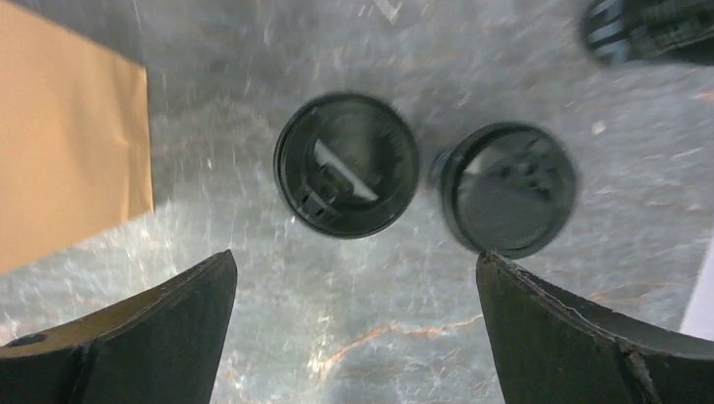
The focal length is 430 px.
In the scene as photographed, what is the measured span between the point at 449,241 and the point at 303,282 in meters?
0.132

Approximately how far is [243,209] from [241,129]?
0.213 feet

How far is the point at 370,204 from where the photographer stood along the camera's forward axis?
10.06 inches

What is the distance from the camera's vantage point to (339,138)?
0.249 m

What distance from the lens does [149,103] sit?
33.0 centimetres

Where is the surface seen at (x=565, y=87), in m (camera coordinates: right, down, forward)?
(0.178, -0.098, 0.364)

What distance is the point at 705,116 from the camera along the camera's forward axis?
0.383m

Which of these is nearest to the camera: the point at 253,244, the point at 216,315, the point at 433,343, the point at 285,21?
the point at 216,315

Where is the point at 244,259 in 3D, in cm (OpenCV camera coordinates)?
(-9.4, 4.8, 35.5)

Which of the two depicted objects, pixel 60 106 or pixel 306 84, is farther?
pixel 306 84

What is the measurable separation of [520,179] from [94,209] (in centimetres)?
25.4

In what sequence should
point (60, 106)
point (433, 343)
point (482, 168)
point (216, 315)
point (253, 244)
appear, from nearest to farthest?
point (216, 315)
point (60, 106)
point (482, 168)
point (253, 244)
point (433, 343)

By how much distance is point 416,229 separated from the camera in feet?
1.206

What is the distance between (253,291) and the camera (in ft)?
1.181

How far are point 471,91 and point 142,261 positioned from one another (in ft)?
1.003

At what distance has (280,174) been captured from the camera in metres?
0.250

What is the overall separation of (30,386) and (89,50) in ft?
0.794

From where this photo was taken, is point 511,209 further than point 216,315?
Yes

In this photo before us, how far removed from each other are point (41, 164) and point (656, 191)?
0.464 metres

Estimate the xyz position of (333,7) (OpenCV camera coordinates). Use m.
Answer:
(-0.018, -0.152, 0.334)

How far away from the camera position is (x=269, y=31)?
33.2 cm

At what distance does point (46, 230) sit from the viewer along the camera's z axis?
0.199 m

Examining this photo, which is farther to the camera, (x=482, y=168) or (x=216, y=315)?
(x=482, y=168)
